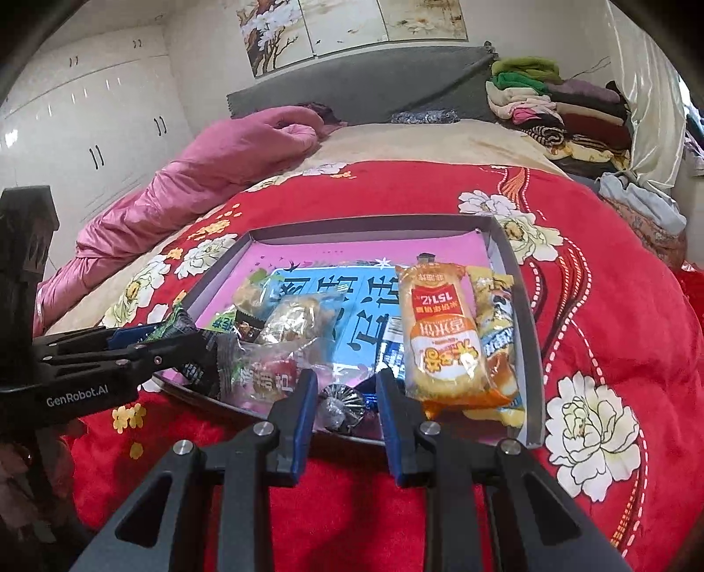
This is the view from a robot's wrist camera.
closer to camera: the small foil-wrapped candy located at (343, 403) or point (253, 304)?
The small foil-wrapped candy located at (343, 403).
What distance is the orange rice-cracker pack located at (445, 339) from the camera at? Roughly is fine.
12 cm.
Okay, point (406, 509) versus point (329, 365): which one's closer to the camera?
Point (406, 509).
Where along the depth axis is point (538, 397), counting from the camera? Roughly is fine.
11 cm.
